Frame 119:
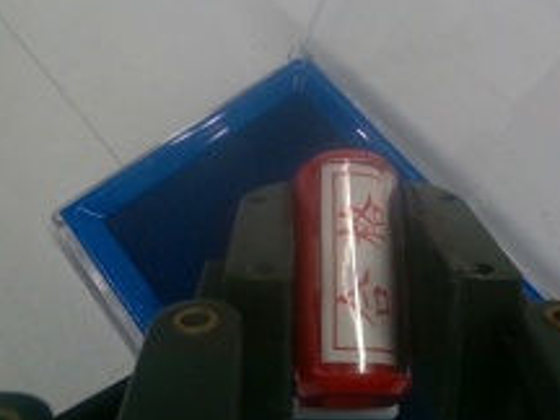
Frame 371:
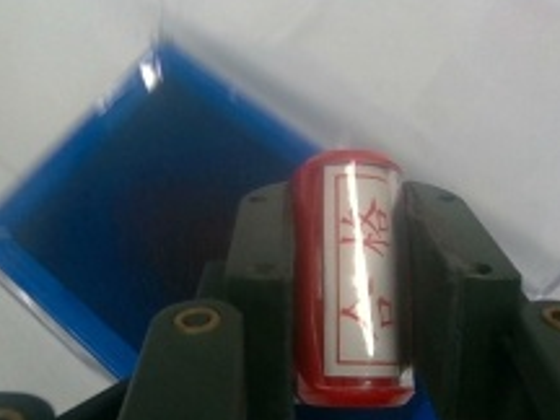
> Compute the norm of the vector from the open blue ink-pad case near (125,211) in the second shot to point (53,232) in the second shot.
0.8 inches
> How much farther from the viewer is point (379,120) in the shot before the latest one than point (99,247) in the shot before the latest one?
1.3 inches
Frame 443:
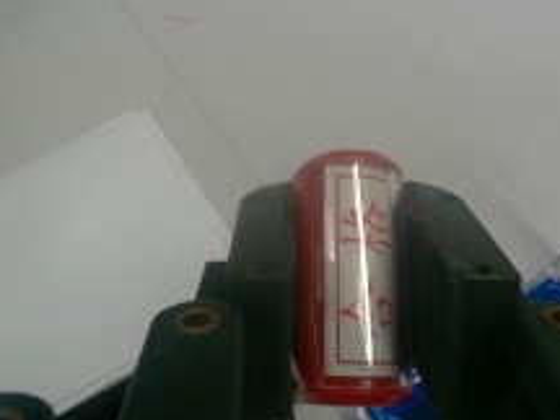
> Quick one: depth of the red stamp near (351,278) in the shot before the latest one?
3.5 inches
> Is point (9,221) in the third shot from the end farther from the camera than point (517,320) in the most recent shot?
Yes
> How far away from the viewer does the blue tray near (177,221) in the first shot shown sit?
5.8 inches
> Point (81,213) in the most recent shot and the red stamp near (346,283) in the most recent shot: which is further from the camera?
Point (81,213) in the most recent shot
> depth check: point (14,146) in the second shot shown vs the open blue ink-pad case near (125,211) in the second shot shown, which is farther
Point (14,146) in the second shot shown
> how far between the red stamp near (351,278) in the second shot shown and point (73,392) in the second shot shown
4.2 inches
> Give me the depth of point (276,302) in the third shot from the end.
2.9 inches
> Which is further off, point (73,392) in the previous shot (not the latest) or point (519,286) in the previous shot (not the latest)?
Point (73,392) in the previous shot (not the latest)
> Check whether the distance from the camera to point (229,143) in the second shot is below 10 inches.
Yes
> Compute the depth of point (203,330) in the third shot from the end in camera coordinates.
2.7 inches
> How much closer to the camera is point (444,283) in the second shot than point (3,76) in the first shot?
4.3 inches
